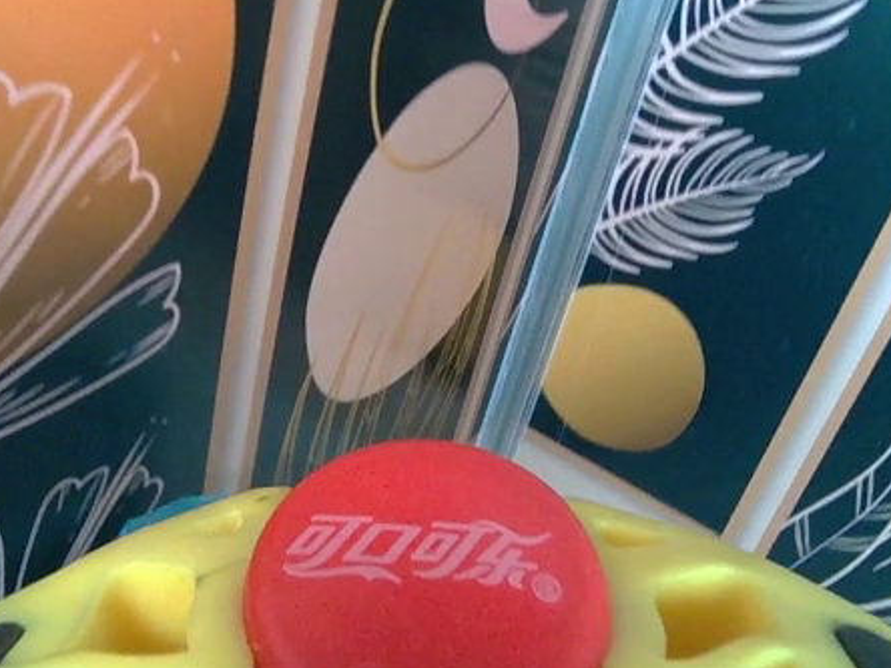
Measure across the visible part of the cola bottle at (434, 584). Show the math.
Actual span ~ 3.4 cm
Endpoints: (247, 584), (605, 584)
Apparent span = 605 - 247 = 358 px
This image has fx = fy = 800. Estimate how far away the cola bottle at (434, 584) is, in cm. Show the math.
Depth = focal length * actual span / apparent span = 800 * 3.4 / 358 = 7.6 cm
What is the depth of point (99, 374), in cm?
34.7
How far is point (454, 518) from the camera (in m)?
0.080
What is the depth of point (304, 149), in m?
0.401
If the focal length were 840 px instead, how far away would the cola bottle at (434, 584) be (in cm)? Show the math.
Depth = focal length * actual span / apparent span = 840 * 3.4 / 358 = 8.0 cm
